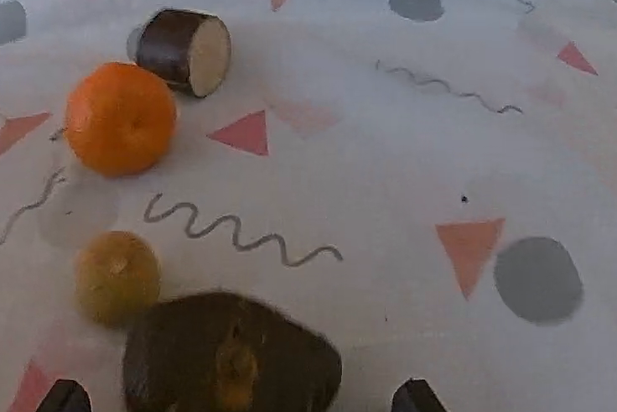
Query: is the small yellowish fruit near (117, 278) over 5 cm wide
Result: no
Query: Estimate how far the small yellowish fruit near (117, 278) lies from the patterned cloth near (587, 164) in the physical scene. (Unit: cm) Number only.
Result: 18.0
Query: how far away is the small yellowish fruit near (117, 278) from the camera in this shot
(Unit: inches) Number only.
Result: 5.3
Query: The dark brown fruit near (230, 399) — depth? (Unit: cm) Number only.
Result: 10.7
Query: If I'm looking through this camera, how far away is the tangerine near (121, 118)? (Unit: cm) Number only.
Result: 16.7
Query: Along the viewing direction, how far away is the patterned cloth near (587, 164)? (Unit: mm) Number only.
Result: 171
